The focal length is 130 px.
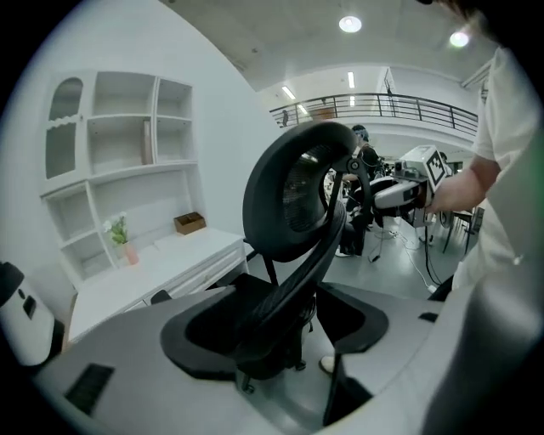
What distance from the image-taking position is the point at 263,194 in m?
0.111

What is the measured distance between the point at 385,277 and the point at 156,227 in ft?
7.949

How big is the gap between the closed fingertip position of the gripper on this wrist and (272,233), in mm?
42

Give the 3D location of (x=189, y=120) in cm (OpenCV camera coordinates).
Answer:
(-59.7, -70.6, 68.8)

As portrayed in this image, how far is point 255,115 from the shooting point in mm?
1571

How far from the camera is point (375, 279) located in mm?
1244

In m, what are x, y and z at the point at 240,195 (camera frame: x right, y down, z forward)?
(-0.389, -0.273, 1.502)

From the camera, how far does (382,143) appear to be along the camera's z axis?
10.935ft

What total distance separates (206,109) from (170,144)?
0.497m

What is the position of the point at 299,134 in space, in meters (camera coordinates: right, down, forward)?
(0.023, -0.072, 0.098)

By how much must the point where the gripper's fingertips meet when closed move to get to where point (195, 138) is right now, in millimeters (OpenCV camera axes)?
(-573, -642, 653)

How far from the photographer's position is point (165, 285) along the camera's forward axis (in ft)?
1.330

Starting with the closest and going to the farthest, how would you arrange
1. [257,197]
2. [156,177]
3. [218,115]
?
[257,197] → [156,177] → [218,115]

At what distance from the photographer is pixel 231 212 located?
1.388 m

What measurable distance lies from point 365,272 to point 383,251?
67.5cm

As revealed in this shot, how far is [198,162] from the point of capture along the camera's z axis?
0.820 metres

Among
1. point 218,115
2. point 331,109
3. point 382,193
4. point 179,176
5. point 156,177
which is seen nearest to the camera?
point 382,193

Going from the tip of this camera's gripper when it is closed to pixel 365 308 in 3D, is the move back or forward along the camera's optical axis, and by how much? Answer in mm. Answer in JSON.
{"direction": "back", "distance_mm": 52}

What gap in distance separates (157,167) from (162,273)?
0.642 meters

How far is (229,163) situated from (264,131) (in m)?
1.014

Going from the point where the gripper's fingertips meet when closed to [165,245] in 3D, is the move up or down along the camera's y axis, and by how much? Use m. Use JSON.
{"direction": "down", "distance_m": 0.129}

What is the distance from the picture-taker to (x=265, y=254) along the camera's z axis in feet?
0.427

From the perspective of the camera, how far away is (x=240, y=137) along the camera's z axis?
54.15 inches

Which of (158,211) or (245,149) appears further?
(245,149)

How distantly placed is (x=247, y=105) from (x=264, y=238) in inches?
80.87

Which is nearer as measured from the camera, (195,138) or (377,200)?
(377,200)

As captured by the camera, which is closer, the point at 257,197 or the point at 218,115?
the point at 257,197
